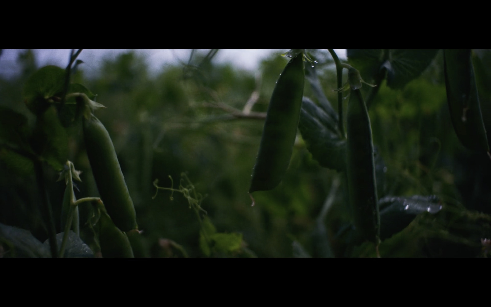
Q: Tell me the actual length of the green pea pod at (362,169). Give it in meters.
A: 0.075 m
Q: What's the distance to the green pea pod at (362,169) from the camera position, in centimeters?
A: 23.8 cm
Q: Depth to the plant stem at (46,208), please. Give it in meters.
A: 0.240 m
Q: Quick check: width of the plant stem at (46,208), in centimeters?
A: 0.4 cm
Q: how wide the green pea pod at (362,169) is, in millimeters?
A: 13 mm
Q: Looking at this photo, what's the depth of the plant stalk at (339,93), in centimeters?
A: 26.3 cm
